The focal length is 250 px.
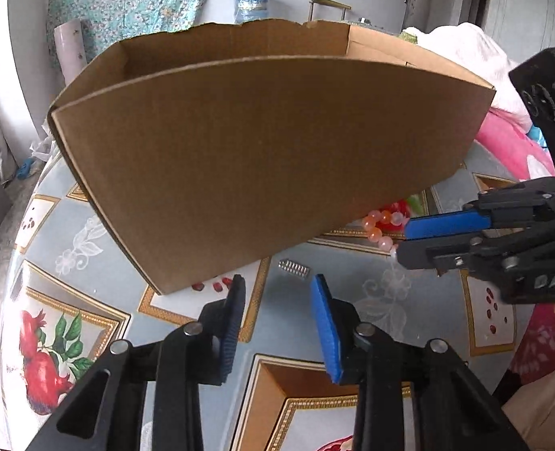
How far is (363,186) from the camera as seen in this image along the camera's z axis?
130mm

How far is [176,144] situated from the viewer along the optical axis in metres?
0.063

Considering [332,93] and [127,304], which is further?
[127,304]

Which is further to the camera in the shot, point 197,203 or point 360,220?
point 360,220

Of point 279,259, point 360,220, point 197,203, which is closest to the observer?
point 197,203

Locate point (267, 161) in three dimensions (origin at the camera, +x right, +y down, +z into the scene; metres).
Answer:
(-0.003, -0.022, 0.085)

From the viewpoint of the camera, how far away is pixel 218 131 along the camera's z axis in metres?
0.067

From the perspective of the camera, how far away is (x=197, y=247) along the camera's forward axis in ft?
0.340

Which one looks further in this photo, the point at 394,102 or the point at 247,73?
the point at 394,102

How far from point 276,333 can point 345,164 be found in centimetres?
8.7

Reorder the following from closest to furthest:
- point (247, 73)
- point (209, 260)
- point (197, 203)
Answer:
point (247, 73) < point (197, 203) < point (209, 260)

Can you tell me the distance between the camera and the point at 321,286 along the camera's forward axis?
10.2 centimetres

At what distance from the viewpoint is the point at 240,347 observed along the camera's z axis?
0.357 feet

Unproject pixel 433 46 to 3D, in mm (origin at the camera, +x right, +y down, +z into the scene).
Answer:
(367, -415, 378)

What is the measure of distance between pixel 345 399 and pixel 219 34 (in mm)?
306

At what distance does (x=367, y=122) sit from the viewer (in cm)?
9.0

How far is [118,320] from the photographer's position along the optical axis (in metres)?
0.109

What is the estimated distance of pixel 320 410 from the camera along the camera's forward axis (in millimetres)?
90

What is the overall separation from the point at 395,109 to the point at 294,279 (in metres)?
0.100

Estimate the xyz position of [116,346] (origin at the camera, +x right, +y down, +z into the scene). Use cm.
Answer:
(-5.0, 3.8, 5.9)

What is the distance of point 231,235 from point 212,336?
0.048 metres

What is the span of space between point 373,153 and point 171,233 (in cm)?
9.7

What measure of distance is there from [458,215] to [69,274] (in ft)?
0.813
